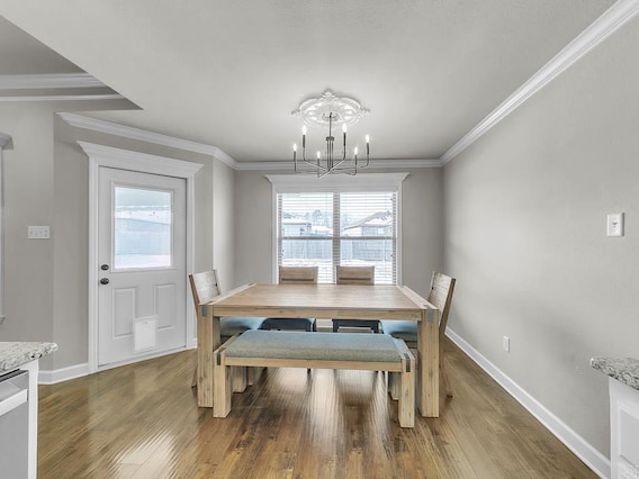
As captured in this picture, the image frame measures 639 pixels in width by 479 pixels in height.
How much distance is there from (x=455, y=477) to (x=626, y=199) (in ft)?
5.25

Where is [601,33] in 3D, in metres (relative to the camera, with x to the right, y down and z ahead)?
(1.43, -1.05, 1.51)

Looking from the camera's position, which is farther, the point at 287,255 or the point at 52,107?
the point at 287,255

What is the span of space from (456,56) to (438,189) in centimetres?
260

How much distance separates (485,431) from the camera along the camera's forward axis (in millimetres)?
1920

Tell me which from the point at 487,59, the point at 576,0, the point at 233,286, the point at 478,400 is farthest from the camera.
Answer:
the point at 233,286

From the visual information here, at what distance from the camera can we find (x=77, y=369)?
112 inches

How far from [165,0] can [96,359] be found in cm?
300

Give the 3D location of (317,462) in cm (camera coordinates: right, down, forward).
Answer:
(-1, 120, 167)

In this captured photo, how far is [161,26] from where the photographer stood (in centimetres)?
166

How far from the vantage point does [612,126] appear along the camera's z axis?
1.48m

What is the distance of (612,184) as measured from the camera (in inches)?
58.4

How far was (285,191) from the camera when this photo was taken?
14.8 ft

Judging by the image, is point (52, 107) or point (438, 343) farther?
point (52, 107)

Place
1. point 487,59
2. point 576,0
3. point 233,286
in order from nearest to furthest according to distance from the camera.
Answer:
point 576,0
point 487,59
point 233,286

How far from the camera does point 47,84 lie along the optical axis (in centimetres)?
272

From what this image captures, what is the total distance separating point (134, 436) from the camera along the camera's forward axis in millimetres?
1962

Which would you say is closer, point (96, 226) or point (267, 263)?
point (96, 226)

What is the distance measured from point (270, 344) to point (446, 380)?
4.48 feet

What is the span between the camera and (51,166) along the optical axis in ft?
8.95

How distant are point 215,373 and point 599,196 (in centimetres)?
253

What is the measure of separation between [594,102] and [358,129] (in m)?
1.92

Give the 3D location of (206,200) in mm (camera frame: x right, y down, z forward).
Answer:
(-1339, -463, 3733)
